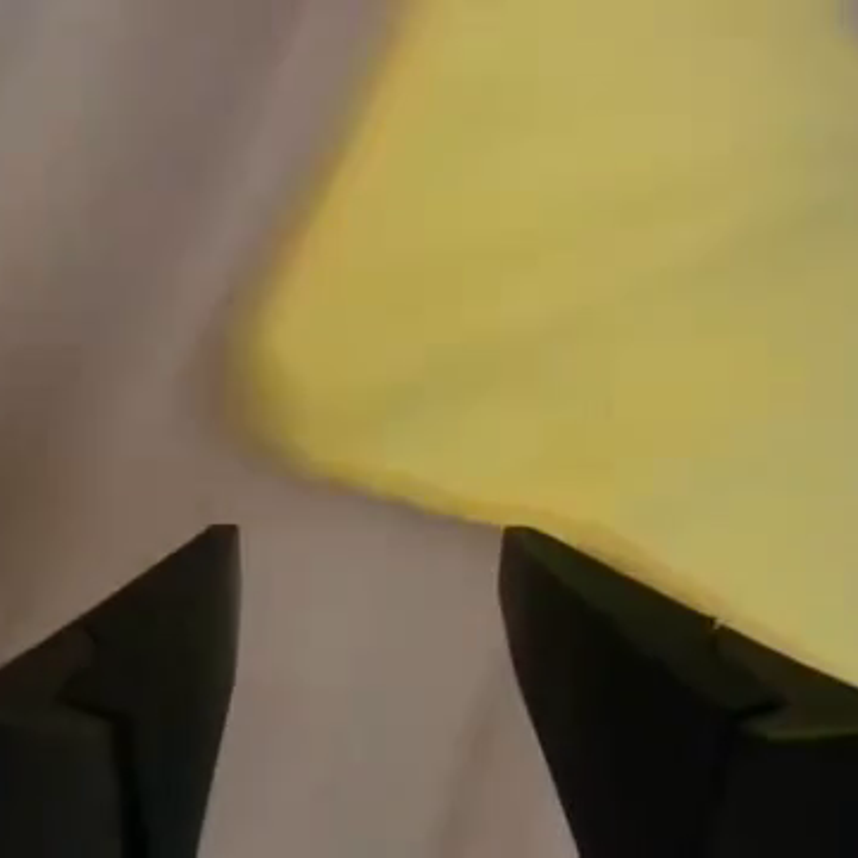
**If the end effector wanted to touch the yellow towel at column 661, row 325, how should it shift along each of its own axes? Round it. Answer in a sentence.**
Move the gripper 0.09 m to the right, 0.01 m up and 0.11 m forward.

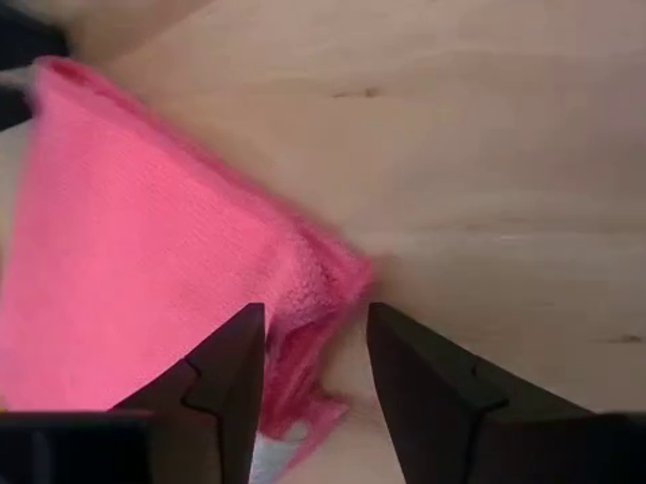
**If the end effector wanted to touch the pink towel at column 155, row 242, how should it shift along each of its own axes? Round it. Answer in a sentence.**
Move the gripper 0.06 m to the left, 0.00 m up and 0.05 m forward.

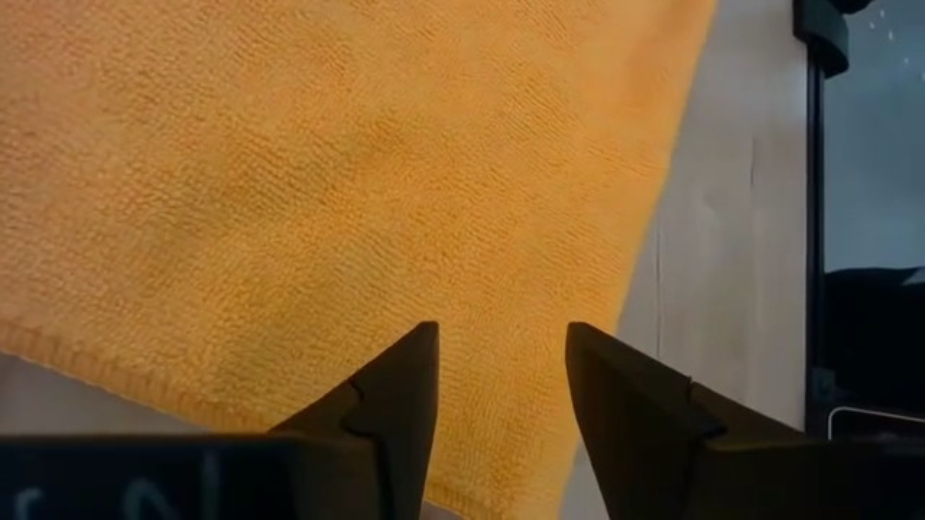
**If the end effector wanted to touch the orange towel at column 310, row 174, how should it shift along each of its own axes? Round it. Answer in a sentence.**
Move the gripper 0.05 m to the left, 0.04 m up and 0.03 m forward.

